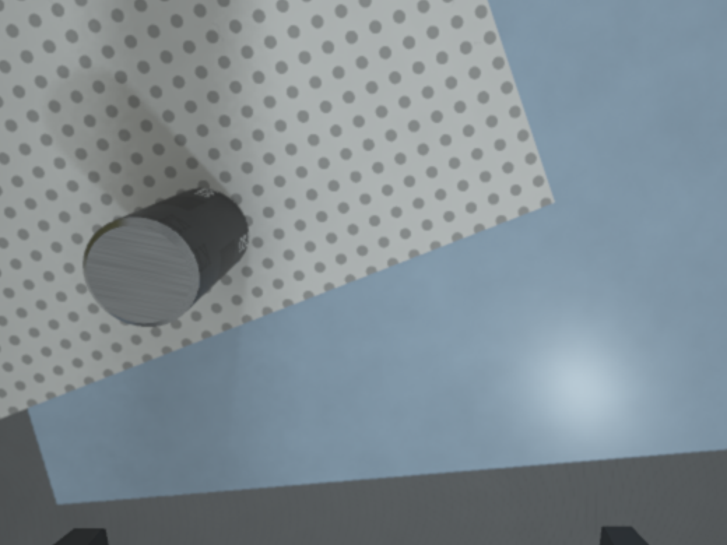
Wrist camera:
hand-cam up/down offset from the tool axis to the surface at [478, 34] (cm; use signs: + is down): -12.2
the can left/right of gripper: left
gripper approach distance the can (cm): 23.7
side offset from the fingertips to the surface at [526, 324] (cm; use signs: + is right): 10.4
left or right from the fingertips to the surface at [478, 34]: right
